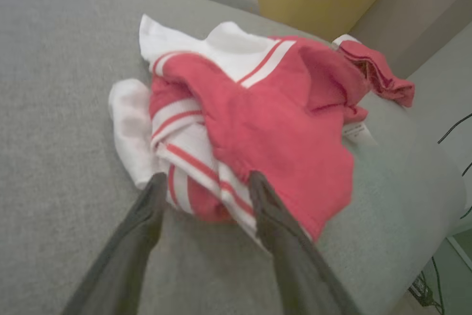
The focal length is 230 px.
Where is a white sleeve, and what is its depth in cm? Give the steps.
Location: (128, 95)
Edges: (127, 79), (139, 188)
Apparent size = √((139 − 127)² + (188 − 79)²) = 110 px
Real size ≈ 6.2 cm
Depth = focal length × real size / apparent size = 230 × 6.2 / 110 = 13.0 cm
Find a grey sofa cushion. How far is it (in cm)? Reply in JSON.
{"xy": [21, 47], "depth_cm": 14.5}
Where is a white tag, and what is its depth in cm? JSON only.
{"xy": [355, 131], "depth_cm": 24.7}
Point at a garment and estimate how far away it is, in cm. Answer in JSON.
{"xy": [247, 107], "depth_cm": 11.4}
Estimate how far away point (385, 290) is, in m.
0.187
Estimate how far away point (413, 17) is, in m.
0.620
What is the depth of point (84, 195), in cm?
11.4
